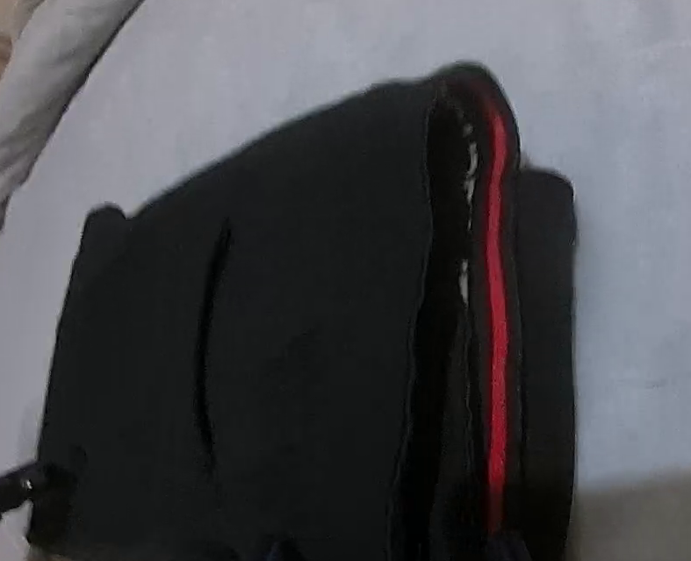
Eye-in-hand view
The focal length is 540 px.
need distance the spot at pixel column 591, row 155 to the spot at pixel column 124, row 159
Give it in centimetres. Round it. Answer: about 42 centimeters
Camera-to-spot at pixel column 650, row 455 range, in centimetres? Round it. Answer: about 14 centimeters
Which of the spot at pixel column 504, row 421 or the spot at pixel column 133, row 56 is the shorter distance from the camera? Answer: the spot at pixel column 504, row 421
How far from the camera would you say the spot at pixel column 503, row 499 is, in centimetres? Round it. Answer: about 12 centimeters
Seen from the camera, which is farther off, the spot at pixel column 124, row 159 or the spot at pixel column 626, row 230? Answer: the spot at pixel column 124, row 159
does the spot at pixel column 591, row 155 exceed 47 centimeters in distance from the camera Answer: no
